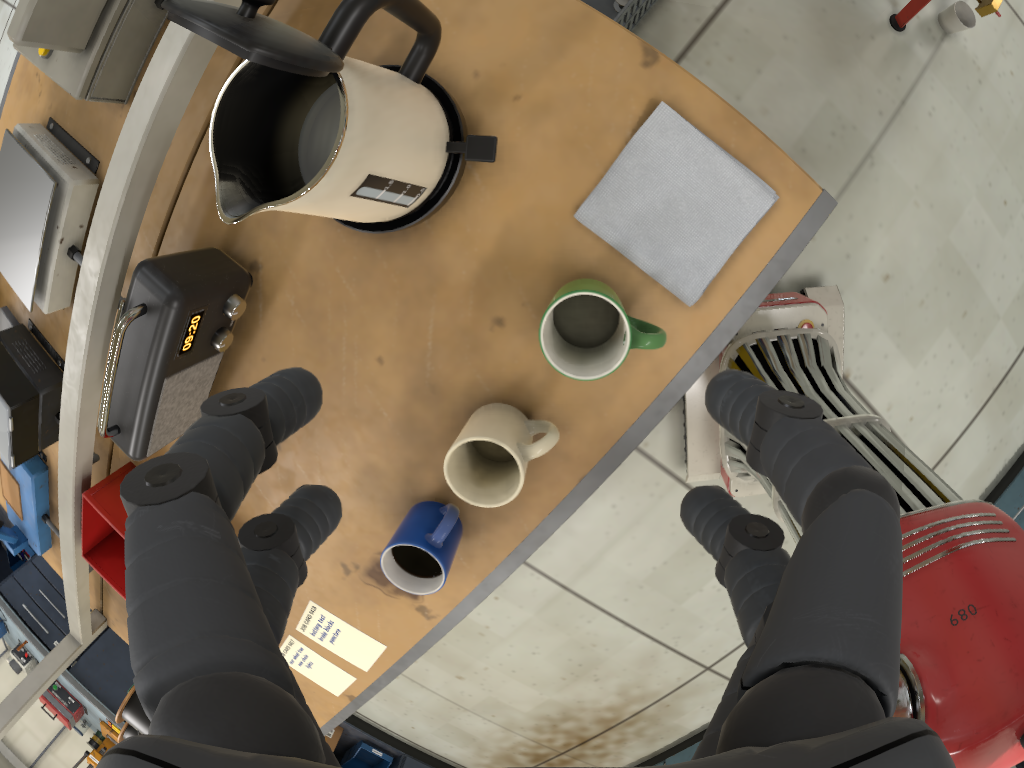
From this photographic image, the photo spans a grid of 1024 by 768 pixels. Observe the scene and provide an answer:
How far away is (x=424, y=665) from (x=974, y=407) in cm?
251.6

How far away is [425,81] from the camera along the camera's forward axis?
43.5 centimetres

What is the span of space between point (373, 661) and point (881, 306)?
5.340ft

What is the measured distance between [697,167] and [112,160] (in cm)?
63.8

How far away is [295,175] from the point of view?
0.431m

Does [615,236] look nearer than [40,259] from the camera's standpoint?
Yes

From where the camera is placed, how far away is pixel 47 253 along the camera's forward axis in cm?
52.4

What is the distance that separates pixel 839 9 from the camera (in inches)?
38.04

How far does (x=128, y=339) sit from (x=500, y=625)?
1.797 metres

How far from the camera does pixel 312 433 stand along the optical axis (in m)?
0.613

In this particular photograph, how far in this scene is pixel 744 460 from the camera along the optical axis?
43.43 inches

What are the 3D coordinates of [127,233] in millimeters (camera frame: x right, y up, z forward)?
(-459, 180, 459)

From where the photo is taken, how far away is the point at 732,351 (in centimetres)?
112.7

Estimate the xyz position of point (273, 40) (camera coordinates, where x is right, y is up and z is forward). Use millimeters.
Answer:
(-115, 165, 184)

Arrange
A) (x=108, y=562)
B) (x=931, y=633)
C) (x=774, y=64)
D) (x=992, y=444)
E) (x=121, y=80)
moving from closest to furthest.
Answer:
1. (x=931, y=633)
2. (x=121, y=80)
3. (x=108, y=562)
4. (x=774, y=64)
5. (x=992, y=444)

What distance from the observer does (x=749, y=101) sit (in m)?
1.132

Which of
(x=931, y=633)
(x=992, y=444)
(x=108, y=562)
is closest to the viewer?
(x=931, y=633)

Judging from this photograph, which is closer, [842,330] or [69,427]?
[69,427]

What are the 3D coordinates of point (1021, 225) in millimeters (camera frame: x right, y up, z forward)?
(1765, 549, 1034)

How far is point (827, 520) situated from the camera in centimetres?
6.3

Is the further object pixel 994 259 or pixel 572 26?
pixel 994 259

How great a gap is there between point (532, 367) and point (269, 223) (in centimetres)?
35.4

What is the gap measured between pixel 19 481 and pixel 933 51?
2778mm
